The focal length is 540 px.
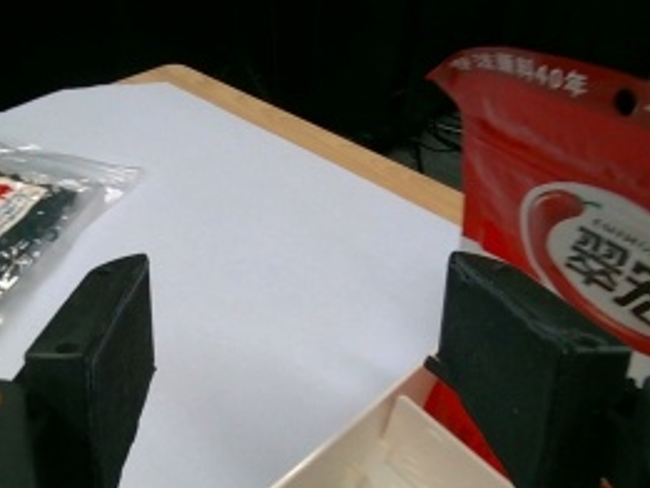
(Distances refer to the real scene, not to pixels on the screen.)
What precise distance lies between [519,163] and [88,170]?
0.396 m

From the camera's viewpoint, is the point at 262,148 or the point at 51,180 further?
the point at 262,148

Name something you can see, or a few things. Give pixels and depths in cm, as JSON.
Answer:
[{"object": "red seasoning pouch", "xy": [643, 242], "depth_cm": 18.9}]

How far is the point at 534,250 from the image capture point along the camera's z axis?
236 mm

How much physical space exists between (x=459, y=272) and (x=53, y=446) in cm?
6.9

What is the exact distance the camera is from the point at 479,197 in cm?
26.1

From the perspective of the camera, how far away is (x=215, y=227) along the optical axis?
1.472 feet

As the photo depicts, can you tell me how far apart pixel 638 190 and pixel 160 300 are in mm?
297

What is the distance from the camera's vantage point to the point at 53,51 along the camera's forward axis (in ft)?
3.423

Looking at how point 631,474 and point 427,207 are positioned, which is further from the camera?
point 427,207

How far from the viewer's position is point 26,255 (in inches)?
15.01

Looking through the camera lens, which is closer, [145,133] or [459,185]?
[145,133]

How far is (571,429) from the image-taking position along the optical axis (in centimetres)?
7.5

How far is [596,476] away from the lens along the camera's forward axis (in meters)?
0.077

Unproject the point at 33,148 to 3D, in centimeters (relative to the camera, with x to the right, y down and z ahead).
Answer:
(-29.4, -9.8, 51.3)

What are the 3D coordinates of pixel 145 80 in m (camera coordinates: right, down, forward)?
(-0.236, -0.215, 0.691)

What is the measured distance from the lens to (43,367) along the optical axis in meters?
0.063

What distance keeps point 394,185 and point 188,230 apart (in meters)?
0.222
